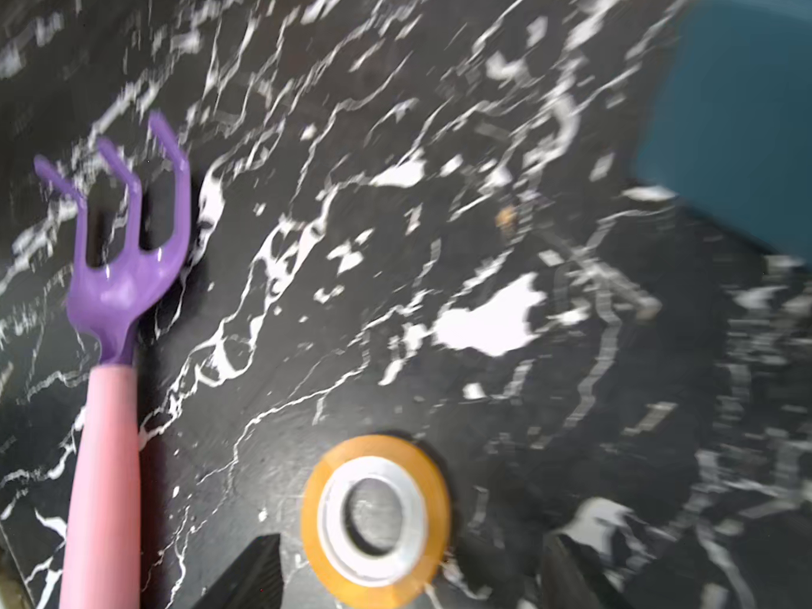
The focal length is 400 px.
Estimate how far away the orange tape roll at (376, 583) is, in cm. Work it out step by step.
Physical size: about 5.4 cm
Edges: (301, 522), (449, 522)
Apparent size = 449 - 301 = 148 px
Distance from the camera = focal length * physical size / apparent size = 400 * 5.4 / 148 = 14.6 cm
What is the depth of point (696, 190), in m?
0.135
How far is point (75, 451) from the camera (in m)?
0.187
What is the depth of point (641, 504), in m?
0.127
